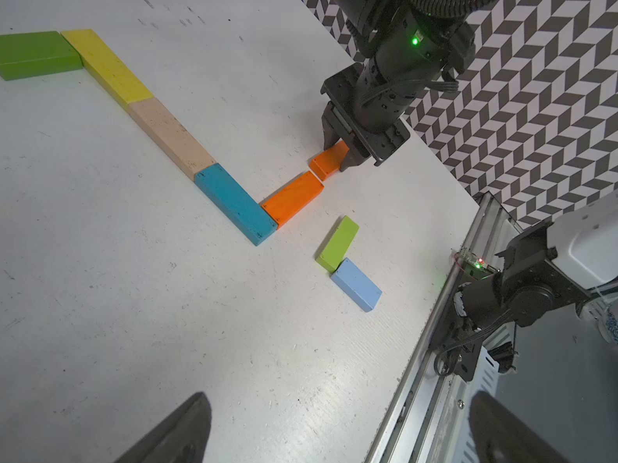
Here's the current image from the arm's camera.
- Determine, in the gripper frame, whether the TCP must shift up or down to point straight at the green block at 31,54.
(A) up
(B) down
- (A)
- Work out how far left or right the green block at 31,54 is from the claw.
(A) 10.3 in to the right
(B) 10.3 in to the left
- (B)
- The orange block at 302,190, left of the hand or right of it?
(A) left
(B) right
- (A)
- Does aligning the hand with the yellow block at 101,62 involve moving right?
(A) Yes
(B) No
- (B)
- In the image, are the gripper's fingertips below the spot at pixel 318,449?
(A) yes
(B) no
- (B)
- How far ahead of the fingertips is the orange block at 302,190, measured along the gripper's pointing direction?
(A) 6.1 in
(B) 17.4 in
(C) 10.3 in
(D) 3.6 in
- (C)
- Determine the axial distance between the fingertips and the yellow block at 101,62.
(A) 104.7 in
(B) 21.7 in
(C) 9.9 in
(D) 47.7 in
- (C)
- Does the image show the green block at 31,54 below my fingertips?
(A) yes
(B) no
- (B)
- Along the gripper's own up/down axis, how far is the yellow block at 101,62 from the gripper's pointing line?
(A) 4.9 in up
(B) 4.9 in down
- (A)
